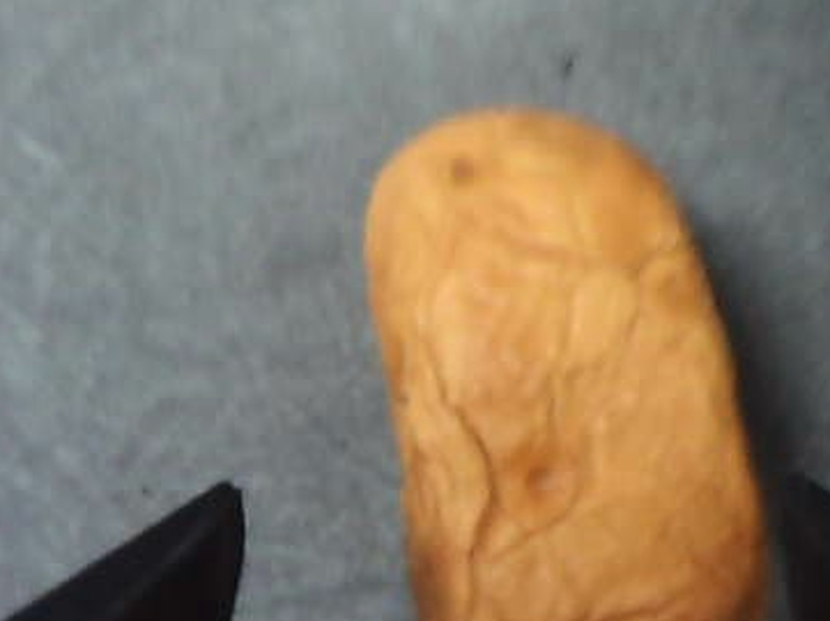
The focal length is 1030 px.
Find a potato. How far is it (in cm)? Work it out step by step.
Pixel: (587, 539)
Endpoints: (402, 451), (734, 402)
Size in pixels = √((734 − 402)² + (451 − 402)²) = 336 px
Physical size ≈ 4.2 cm
Depth = focal length × physical size ÷ size in pixels = 1030 × 4.2 ÷ 336 = 12.9 cm
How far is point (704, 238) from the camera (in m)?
0.19
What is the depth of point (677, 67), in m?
0.20
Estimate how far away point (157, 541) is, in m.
0.10
